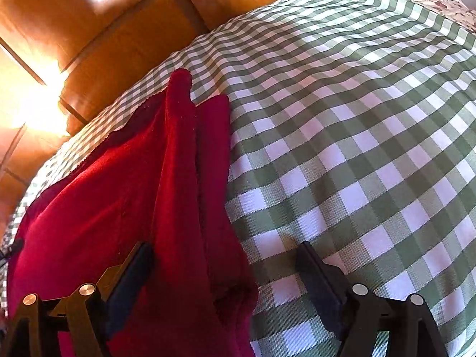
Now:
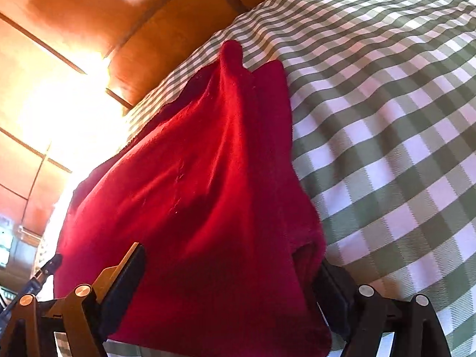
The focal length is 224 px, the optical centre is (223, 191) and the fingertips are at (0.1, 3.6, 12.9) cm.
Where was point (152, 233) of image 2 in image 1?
[95, 269]
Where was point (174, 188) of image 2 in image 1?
[118, 226]
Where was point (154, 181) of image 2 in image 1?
[99, 214]
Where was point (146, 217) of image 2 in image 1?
[92, 252]
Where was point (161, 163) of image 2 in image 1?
[106, 196]
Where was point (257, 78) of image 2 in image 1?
[199, 115]
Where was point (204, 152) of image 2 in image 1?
[146, 190]
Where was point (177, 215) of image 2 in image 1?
[119, 255]
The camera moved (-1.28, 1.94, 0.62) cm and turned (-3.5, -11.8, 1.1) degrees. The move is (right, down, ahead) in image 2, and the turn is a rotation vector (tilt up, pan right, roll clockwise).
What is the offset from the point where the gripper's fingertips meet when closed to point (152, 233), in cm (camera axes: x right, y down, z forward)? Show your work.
In image 1: (95, 269)
Lens distortion: too large to triangulate
Depth by eye ~ 15.5 cm
Right of the camera ~ -5.2 cm
Down from the camera ~ 3.0 cm
Offset = (right, down, depth) - fingertips = (-5.2, 3.0, 15.5) - (0.1, 3.6, 12.9) = (-5.3, -0.6, 2.6) cm
Between the fingers? no
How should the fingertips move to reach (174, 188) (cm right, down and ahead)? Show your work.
In image 1: (118, 226)
Lens distortion: too large to triangulate
Depth by eye ~ 16.7 cm
Right of the camera = (x - centre x) * depth / focal length = (174 - 223) * 16.7 / 224 = -3.7 cm
Down from the camera = (y - centre y) * depth / focal length = (188 - 191) * 16.7 / 224 = -0.2 cm
Offset = (right, down, depth) - fingertips = (-3.7, -0.2, 16.7) - (0.1, 3.6, 12.9) = (-3.8, -3.8, 3.8) cm
Between the fingers? no
